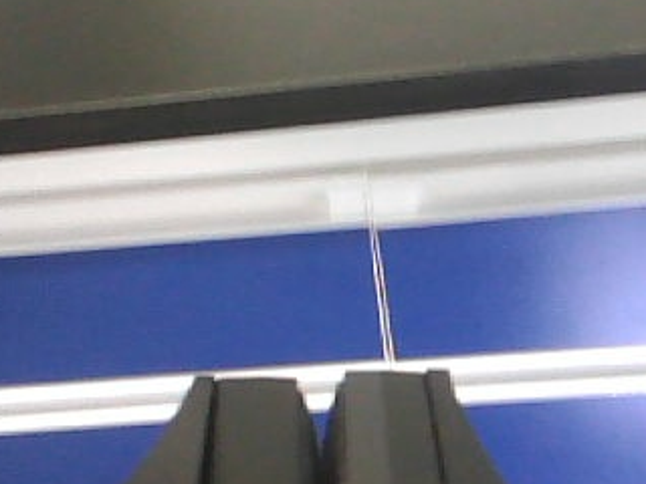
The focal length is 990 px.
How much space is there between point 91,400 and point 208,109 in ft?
0.788

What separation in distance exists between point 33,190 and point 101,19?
9.6cm

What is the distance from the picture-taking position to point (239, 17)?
0.492 m

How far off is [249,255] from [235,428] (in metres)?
0.423

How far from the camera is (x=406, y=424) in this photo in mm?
106

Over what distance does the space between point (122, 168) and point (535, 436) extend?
0.297 m

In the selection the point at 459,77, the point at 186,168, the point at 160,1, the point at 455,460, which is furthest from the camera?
the point at 160,1

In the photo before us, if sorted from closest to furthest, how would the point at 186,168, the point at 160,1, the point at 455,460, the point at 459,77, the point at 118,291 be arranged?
the point at 455,460
the point at 459,77
the point at 186,168
the point at 160,1
the point at 118,291

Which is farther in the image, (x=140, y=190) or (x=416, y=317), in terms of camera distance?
(x=416, y=317)

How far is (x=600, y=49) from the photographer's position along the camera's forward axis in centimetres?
42.3

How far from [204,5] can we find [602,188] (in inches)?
8.67

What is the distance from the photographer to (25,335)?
57.2cm

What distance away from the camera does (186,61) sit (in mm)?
462

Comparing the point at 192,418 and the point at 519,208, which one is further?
the point at 519,208

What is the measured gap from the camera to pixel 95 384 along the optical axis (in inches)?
23.49

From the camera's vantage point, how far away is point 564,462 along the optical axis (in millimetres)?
613

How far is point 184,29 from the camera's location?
0.487m

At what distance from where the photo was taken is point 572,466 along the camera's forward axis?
2.021 ft

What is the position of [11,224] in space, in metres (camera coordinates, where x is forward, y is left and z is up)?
(0.515, 0.161, 0.009)

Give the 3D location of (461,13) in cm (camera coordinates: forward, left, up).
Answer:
(46.4, -6.5, 10.8)

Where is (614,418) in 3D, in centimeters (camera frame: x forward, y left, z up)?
(59.0, -17.0, -10.2)

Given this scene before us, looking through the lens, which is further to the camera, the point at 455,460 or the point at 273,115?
the point at 273,115

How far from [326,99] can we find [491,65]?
73 millimetres
